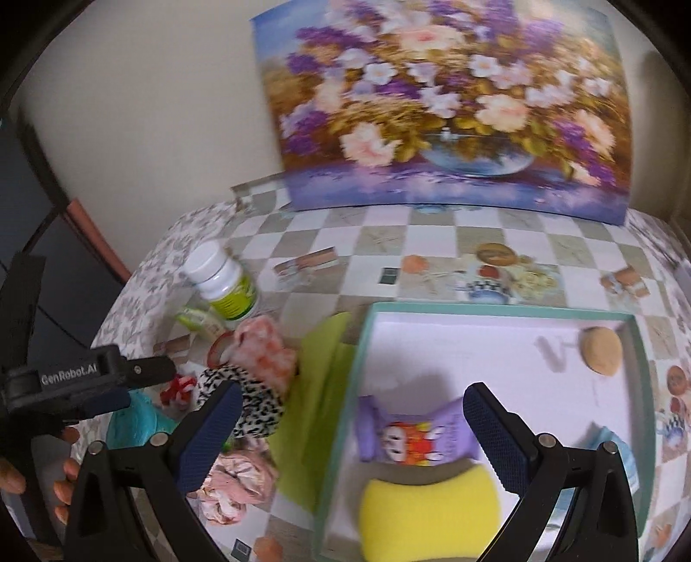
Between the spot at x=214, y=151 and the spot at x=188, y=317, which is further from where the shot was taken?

That would be the spot at x=214, y=151.

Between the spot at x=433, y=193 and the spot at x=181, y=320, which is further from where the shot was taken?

That would be the spot at x=433, y=193.

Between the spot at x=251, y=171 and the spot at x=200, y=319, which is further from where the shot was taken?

That would be the spot at x=251, y=171.

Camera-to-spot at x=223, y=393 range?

Somewhere near 9.0 cm.

